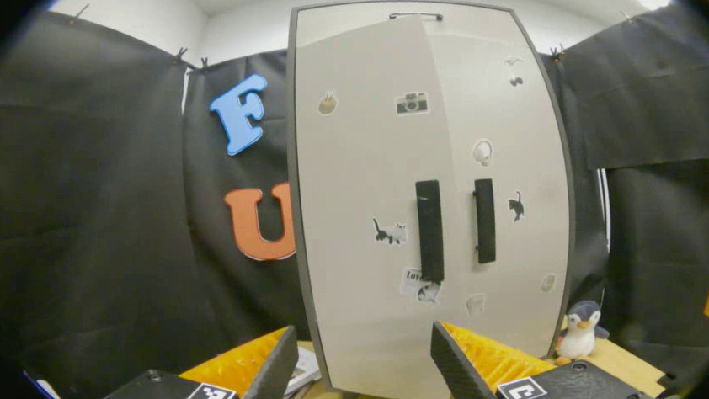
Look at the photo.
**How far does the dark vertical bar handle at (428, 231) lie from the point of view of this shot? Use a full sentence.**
The dark vertical bar handle at (428, 231) has a depth from the camera of 336 mm.

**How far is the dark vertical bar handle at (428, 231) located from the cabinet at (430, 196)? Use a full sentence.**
The distance separating the dark vertical bar handle at (428, 231) and the cabinet at (430, 196) is roughly 51 mm.

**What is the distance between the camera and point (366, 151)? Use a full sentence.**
In camera coordinates, point (366, 151) has a depth of 376 mm.

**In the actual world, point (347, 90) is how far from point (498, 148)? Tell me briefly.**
Straight-line distance, point (347, 90) to point (498, 148): 251 mm.

